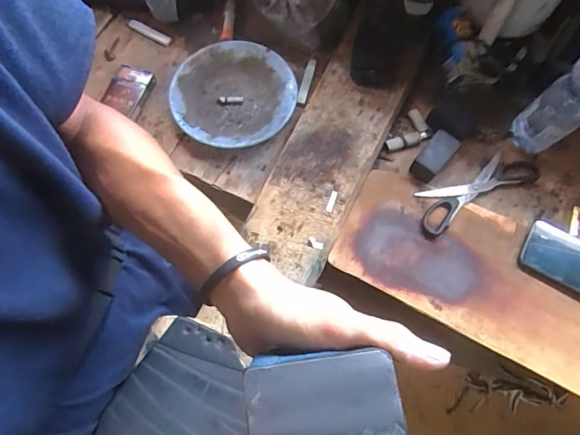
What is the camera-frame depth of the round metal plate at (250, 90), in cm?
67.4
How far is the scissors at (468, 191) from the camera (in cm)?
64.2
